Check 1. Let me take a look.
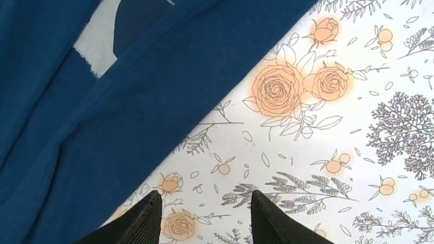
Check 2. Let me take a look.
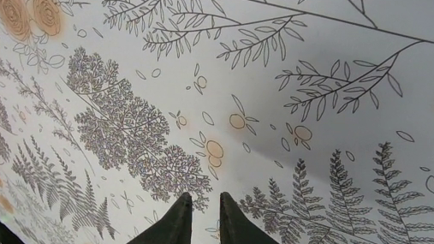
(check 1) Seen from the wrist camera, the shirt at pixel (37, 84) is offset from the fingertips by 14.0 centimetres left.
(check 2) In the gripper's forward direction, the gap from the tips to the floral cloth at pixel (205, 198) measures 3.2 centimetres.
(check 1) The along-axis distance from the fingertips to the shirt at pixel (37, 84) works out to 14.1 centimetres.
